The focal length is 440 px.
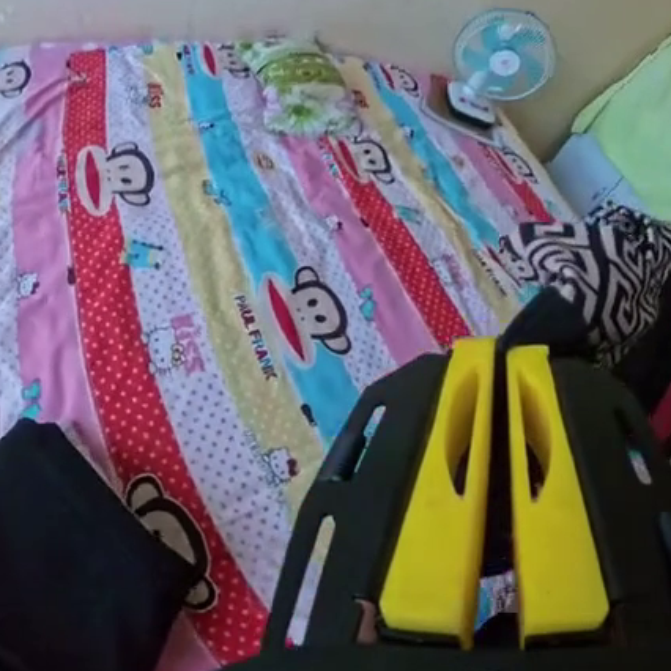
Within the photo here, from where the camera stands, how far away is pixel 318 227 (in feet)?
3.127

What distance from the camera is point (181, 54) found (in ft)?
3.648

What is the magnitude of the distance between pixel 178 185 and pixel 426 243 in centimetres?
56.4

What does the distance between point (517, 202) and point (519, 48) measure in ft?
1.741

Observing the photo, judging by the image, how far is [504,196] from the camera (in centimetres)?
126.2

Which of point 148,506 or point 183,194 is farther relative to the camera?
point 183,194

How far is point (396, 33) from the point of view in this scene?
134.0cm

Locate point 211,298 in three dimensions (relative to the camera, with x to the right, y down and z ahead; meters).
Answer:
(-0.216, -0.062, 0.782)

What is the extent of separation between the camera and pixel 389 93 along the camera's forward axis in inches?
53.55

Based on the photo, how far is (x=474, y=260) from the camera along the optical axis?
1.057m

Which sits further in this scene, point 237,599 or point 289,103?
point 289,103

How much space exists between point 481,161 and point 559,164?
3.224 ft

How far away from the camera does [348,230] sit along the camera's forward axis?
0.978 metres

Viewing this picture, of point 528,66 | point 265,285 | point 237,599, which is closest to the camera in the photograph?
point 237,599

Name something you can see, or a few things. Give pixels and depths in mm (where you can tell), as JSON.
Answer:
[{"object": "folded black garment", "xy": [11, 637]}, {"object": "shirt", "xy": [607, 273]}, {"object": "small green pillow", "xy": [300, 71], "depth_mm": 1144}, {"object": "bed", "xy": [137, 240], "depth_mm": 792}, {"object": "small fan", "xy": [500, 57], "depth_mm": 1229}]

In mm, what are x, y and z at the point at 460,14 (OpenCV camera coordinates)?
(340, -1140, 1304)

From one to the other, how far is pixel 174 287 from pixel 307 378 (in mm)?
280

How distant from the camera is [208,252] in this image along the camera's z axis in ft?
2.710
